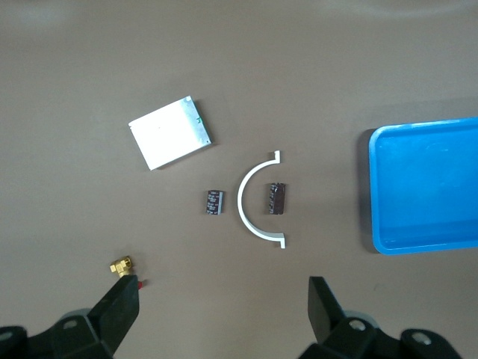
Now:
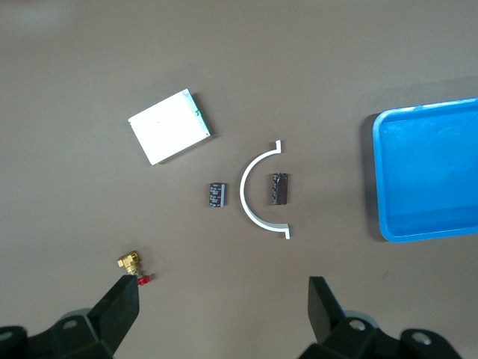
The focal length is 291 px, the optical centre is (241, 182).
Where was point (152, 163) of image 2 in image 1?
[151, 168]
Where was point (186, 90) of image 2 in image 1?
[188, 97]
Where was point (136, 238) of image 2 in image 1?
[130, 243]
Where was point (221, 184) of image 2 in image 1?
[219, 191]
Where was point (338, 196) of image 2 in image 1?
[333, 207]
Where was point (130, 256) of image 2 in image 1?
[123, 262]
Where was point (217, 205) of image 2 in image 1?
[214, 212]
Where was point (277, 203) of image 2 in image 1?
[274, 212]
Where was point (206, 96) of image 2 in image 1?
[208, 103]
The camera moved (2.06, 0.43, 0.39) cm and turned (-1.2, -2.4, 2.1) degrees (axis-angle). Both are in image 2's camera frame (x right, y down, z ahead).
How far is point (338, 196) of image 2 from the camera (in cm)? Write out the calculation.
Match in image 1: (333, 207)
Lens distortion: small
Corrected for the turn = (333, 207) rotated by (1.2, 2.4, -2.1) degrees = (347, 198)
Shift in x = 347 − 338 = 9 px, too small to triangulate
Depth ≈ 59.9 cm
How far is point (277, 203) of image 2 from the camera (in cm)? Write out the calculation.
Match in image 1: (274, 212)
Lens distortion: small
Corrected for the turn = (274, 212) rotated by (1.2, 2.4, -2.1) degrees = (287, 205)
Shift in x = 287 − 277 = 10 px
Pixels from centre = 287 − 241 = 46 px
Depth = (focal length × move right − pixels from centre × move ahead) ÷ shift = (291 × 2.06 − 46 × 0.39) ÷ 10 = (599.46 − 17.94) ÷ 10 = 581.52 ÷ 10 = 58.2 cm
